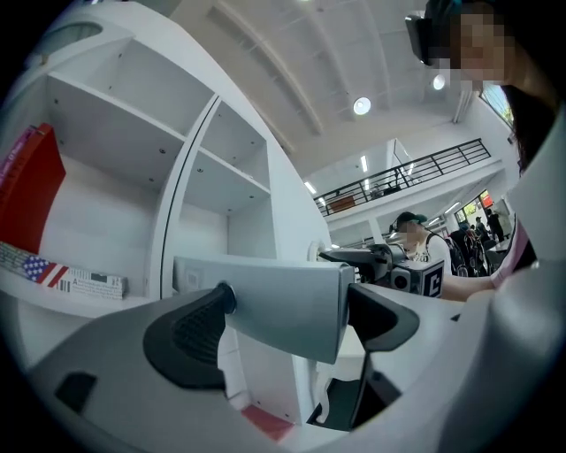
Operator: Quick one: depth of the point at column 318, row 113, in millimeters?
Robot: 3553
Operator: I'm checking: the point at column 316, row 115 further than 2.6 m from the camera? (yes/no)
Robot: yes
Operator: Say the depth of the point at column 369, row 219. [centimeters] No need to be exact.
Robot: 346
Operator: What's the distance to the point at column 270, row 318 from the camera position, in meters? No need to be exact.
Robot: 0.10
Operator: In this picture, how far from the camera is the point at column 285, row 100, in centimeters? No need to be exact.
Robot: 317
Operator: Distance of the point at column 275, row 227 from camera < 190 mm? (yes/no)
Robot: no
